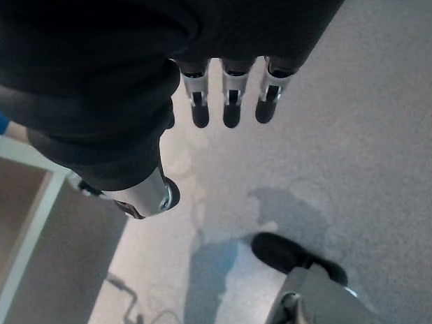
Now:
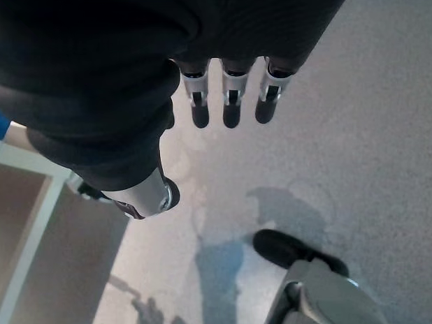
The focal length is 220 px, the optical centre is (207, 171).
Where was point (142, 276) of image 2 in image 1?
[140, 275]
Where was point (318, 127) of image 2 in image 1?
[322, 130]
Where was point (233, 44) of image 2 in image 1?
on the gripper
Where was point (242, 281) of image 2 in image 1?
[239, 282]
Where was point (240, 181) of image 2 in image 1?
[240, 182]
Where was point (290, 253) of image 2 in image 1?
[288, 258]
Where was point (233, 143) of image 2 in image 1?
[235, 144]
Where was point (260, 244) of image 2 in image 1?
[259, 247]
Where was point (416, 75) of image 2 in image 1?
[423, 80]
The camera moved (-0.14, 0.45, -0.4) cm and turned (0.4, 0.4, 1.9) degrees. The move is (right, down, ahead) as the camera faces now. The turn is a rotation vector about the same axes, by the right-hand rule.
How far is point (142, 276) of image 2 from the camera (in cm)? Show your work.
Match in image 1: (140, 275)
Lens distortion: small
Corrected for the turn = (140, 275) rotated by (-0.4, -0.4, -1.9) degrees = (142, 279)
Disparity in y = 279 - 276 = 3 px, too small to triangulate
Depth ≈ 55.7 cm
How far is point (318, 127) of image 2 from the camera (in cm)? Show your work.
Match in image 1: (322, 130)
Lens distortion: small
Corrected for the turn = (322, 130) rotated by (-0.4, -0.4, -1.9) degrees = (319, 128)
Disparity in x = 319 - 318 = 1 px, too small to triangulate
Depth ≈ 51.1 cm
